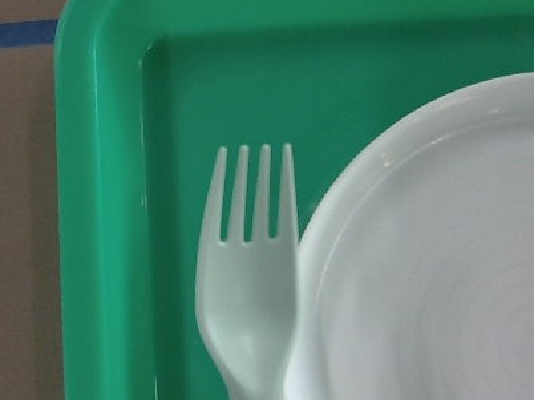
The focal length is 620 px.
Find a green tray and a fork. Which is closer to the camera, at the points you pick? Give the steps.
Green tray: pixel (307, 36), depth ≈ 22.7 cm
Fork: pixel (245, 278), depth ≈ 14.9 cm
Comparison: 14.9 < 22.7
Closer to the camera: fork
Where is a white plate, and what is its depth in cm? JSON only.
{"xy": [469, 332], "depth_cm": 21.2}
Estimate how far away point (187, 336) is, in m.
0.221
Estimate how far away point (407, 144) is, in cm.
21.3
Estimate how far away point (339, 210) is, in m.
0.215
